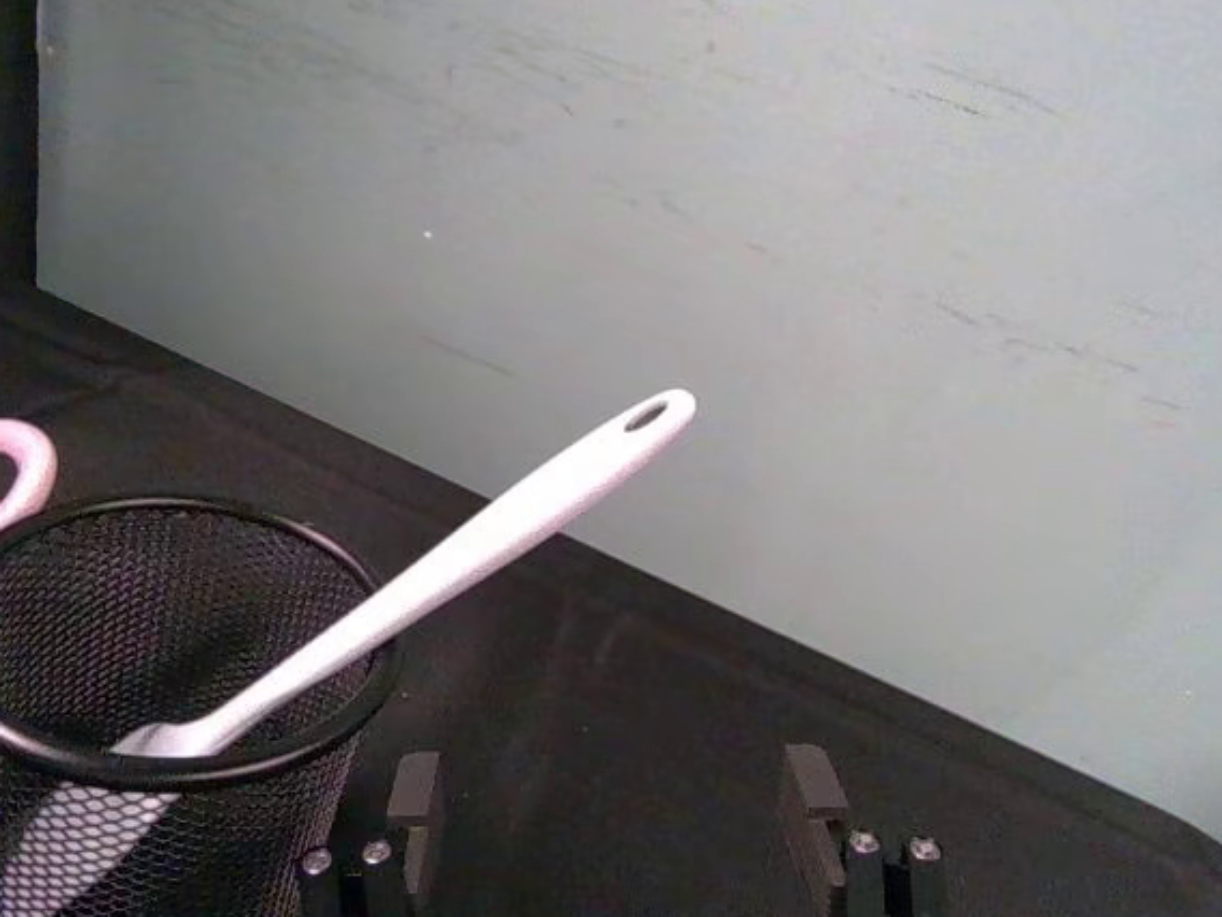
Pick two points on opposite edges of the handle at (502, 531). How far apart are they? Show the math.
Actual size: about 13.4 cm
Edge pixels: (206, 746), (691, 395)
Apparent size = sqrt((691 - 206)^2 + (746 - 395)^2) = 599 px
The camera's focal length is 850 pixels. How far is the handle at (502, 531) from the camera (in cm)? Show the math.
Depth = focal length * actual size / apparent size = 850 * 13.4 / 599 = 19.0 cm
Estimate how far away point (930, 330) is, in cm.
64.4
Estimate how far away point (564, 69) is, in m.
0.659
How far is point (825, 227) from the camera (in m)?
0.641
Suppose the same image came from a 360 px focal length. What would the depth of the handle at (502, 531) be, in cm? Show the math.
Depth = focal length * actual size / apparent size = 360 * 13.4 / 599 = 8.1 cm
